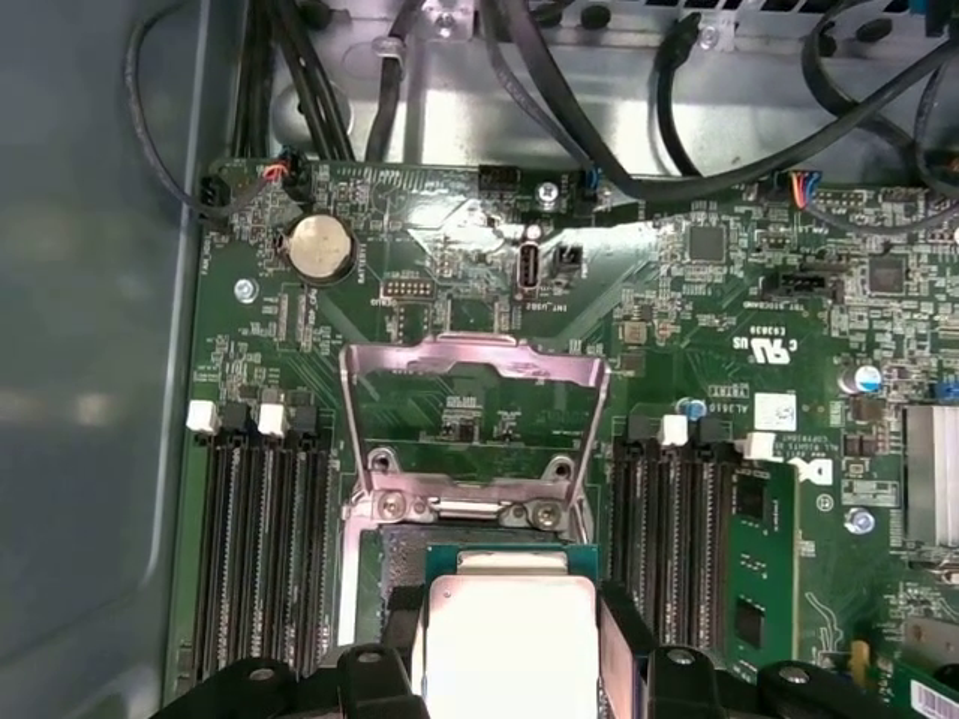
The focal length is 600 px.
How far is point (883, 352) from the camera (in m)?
0.19
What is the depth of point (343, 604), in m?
0.18
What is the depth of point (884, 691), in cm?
16.0
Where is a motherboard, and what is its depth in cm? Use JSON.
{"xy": [435, 393], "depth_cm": 18.6}
